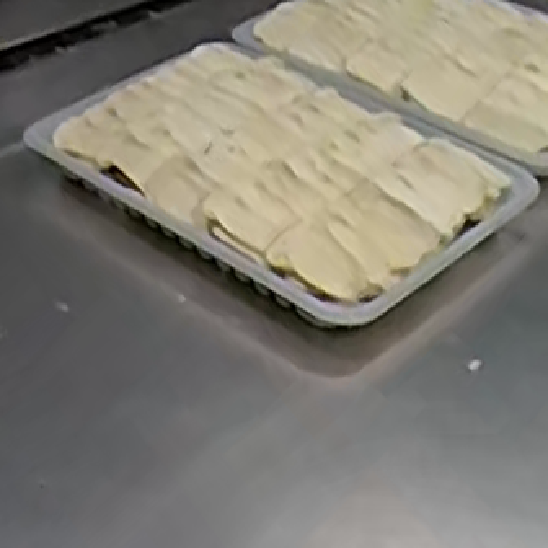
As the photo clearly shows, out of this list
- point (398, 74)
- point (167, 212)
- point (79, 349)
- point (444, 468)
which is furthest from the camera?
point (398, 74)

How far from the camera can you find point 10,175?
0.576 meters

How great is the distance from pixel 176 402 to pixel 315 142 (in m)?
0.179

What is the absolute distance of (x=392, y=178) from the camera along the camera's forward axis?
0.532 metres

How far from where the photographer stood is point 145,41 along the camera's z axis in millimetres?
706

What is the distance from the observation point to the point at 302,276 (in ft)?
1.566

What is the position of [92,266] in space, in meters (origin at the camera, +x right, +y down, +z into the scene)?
(-0.089, -0.003, 0.513)

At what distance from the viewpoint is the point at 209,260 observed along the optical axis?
51.7 cm

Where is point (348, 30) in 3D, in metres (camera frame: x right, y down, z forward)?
(0.046, -0.151, 0.653)

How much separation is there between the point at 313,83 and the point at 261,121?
0.054 m

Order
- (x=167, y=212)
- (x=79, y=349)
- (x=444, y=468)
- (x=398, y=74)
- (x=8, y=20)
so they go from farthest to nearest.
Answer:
(x=8, y=20) > (x=398, y=74) > (x=167, y=212) > (x=79, y=349) > (x=444, y=468)

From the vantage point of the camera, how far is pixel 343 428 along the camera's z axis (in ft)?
1.431

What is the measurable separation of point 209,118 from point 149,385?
0.574 ft

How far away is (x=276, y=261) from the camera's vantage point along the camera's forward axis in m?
0.480

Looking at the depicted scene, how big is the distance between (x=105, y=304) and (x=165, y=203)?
0.062 metres

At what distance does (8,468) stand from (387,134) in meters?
0.269

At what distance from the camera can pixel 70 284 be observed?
504 mm

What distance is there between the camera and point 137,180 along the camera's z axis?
53.0 centimetres

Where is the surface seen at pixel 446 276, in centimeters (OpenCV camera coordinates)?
(8.0, 0.1, 50.3)

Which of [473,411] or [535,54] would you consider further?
[535,54]

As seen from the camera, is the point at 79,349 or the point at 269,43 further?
the point at 269,43

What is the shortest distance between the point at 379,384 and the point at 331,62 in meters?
0.238

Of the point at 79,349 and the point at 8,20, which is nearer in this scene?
the point at 79,349
